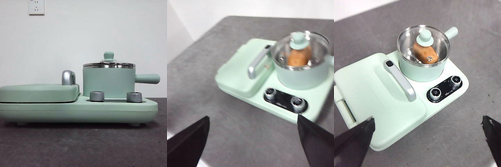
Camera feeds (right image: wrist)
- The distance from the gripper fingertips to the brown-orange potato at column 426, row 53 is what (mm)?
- 350 mm
